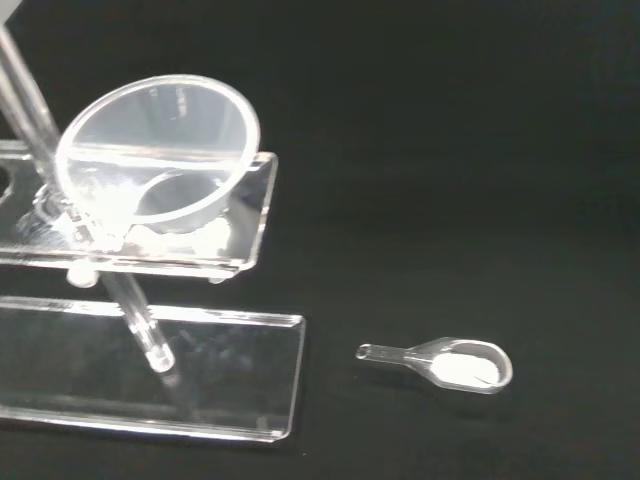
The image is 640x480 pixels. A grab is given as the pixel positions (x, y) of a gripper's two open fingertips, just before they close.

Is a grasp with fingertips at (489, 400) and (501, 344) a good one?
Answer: Yes

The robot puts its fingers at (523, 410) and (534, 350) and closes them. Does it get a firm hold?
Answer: No

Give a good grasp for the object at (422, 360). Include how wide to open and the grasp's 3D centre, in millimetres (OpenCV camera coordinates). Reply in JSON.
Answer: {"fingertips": [[457, 390], [472, 331]], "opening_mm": 49, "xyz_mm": [101, 85, 437]}

